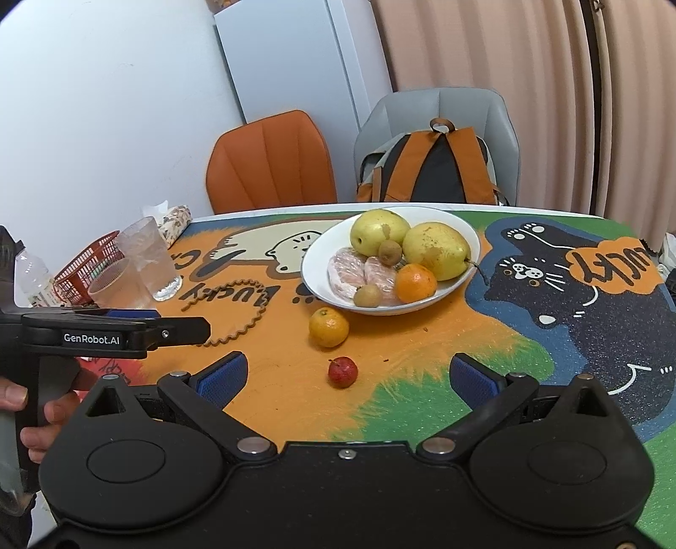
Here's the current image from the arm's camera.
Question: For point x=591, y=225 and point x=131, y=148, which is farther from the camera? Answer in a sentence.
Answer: Point x=131, y=148 is deeper.

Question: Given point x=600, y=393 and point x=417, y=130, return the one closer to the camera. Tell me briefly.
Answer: Point x=600, y=393, it seems.

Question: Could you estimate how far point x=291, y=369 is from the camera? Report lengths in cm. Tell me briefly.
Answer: Around 30.0 centimeters.

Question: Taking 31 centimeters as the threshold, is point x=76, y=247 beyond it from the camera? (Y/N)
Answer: Y

